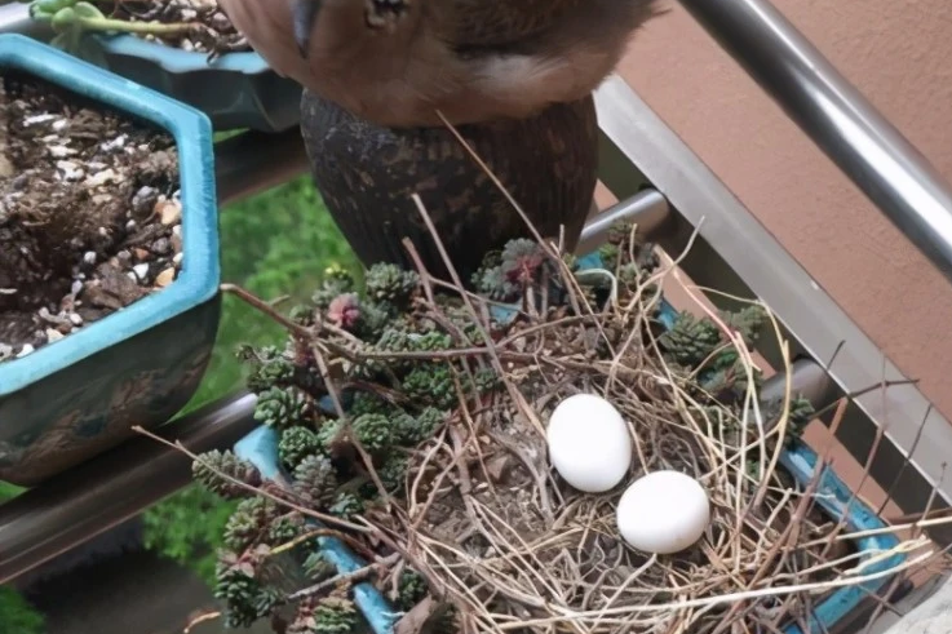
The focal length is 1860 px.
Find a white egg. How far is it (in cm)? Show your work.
Pixel: (589, 443)
Edges: (571, 397), (607, 490)
Apparent size = √((607 - 571)² + (490 - 397)²) = 100 px
Real size ≈ 2.6 cm
Depth = focal length × real size / apparent size = 1860 × 2.6 / 100 = 48.4 cm
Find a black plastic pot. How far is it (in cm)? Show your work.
Pixel: (451, 181)
Edges: (317, 181), (596, 178)
Apparent size = √((596 - 317)² + (181 - 178)²) = 279 px
Real size ≈ 8.0 cm
Depth = focal length × real size / apparent size = 1860 × 8.0 / 279 = 53.3 cm
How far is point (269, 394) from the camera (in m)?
0.49
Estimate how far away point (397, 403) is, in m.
0.50
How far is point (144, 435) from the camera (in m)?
0.53
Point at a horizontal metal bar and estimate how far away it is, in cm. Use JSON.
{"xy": [894, 174], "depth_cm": 53.6}
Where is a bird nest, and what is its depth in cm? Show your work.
Pixel: (521, 536)
Edges: (257, 412), (877, 588)
Apparent size = √((877 - 257)² + (588 - 412)²) = 644 px
Real size ≈ 16.7 cm
Depth = focal length × real size / apparent size = 1860 × 16.7 / 644 = 48.2 cm
